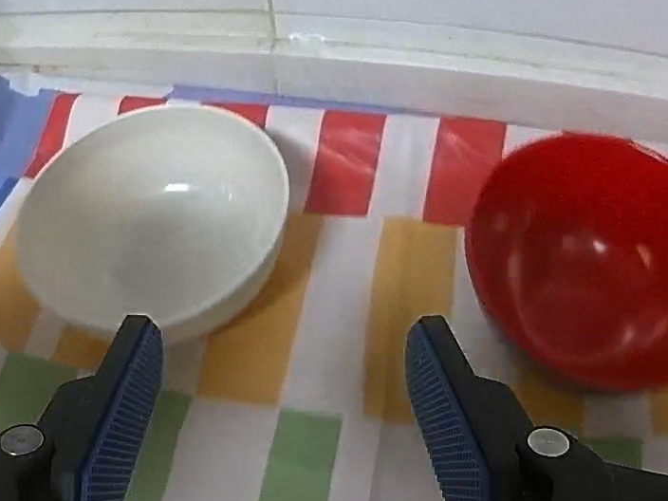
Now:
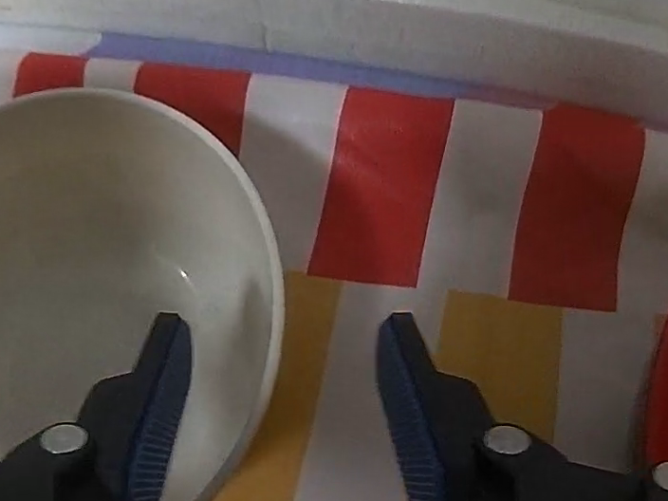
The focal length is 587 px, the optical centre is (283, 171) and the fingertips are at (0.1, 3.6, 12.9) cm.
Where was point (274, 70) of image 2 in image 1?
[282, 103]
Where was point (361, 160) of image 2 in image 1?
[333, 151]
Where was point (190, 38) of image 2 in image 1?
[228, 86]
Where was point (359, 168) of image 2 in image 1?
[332, 155]
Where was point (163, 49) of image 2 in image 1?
[212, 94]
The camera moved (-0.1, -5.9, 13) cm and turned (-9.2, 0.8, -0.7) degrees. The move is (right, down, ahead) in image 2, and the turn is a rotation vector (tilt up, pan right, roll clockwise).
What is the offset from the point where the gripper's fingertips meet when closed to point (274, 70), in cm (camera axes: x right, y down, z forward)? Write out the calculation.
In image 1: (282, 103)
Lens distortion: small
Corrected for the turn = (282, 103) rotated by (9.2, -0.8, 0.7) degrees = (275, 5)
Parallax in y = 5 - 70 = -65 px
Pixels from centre = 5 - 171 = -166 px
Depth = (focal length × move down - pixels from centre × move ahead) / parallax = (587 × (-5.9) - (-166) × 13) / (-65) = (-3463.3 - (-2158)) / (-65) = -1305.3 / (-65) = 20.1 cm
Right of the camera = (x - centre x) × depth / focal length = (274 - 283) × 20.1 / 587 = -0.3 cm
Down from the camera = (y - centre y) × depth / focal length = (70 - 171) × 20.1 / 587 = -3.5 cm
From the fingertips = (right, down, depth) - fingertips = (-0.3, -3.5, 20.1) - (0.1, 3.6, 12.9) = (-0.4, -7.1, 7.2) cm
Between the fingers? no
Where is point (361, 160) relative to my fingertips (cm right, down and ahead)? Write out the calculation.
In image 1: (333, 151)
Lens distortion: small
Corrected for the turn = (333, 151) rotated by (9.2, -0.8, 0.7) degrees = (326, 56)
Parallax in y = 56 - 160 = -104 px
Pixels from centre = 56 - 171 = -115 px
Depth = (focal length × move down - pixels from centre × move ahead) / parallax = (587 × (-5.9) - (-115) × 13) / (-104) = (-3463.3 - (-1495)) / (-104) = -1968.3 / (-104) = 18.9 cm
Right of the camera = (x - centre x) × depth / focal length = (361 - 283) × 18.9 / 587 = 2.5 cm
Down from the camera = (y - centre y) × depth / focal length = (160 - 171) × 18.9 / 587 = -0.4 cm
From the fingertips = (right, down, depth) - fingertips = (2.5, -0.4, 18.9) - (0.1, 3.6, 12.9) = (2.4, -4.0, 6.0) cm
Between the fingers? no
